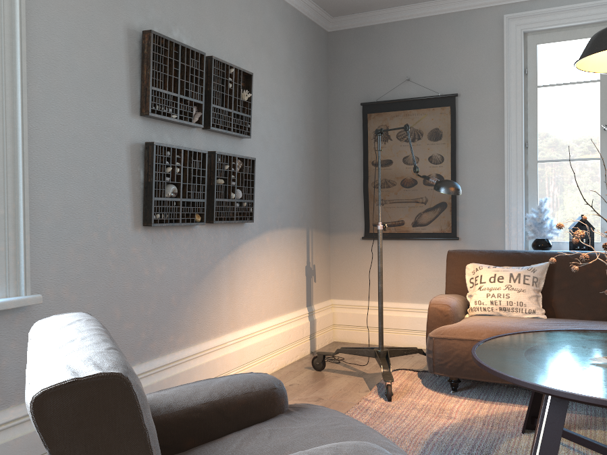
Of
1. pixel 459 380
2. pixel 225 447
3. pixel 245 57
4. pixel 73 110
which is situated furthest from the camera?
pixel 245 57

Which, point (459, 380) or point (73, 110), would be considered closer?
point (73, 110)

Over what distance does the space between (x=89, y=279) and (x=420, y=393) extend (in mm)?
1996

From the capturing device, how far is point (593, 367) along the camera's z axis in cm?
227

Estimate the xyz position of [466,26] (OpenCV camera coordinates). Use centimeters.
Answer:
(126, -156, 466)

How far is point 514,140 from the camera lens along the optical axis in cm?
452

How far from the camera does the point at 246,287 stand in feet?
12.7

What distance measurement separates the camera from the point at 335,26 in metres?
5.08

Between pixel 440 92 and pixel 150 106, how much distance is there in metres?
2.64

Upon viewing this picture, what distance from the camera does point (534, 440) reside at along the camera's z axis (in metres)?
2.18

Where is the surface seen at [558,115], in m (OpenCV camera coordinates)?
(1.87, -0.82, 4.45)

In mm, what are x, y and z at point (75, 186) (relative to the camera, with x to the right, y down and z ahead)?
(-975, -175, 2546)

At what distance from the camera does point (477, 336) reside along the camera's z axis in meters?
3.40

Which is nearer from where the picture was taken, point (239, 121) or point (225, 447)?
point (225, 447)

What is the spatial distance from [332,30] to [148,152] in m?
2.75

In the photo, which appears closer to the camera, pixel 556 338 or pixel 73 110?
pixel 73 110

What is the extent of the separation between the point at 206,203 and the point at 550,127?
2.67m

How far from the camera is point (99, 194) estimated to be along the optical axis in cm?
267

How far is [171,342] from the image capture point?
315cm

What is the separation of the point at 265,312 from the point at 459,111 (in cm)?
218

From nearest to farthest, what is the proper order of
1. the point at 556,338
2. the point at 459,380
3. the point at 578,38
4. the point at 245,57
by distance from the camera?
the point at 556,338
the point at 459,380
the point at 245,57
the point at 578,38

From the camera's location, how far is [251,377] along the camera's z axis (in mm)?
1919

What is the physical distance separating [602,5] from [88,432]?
4480 mm
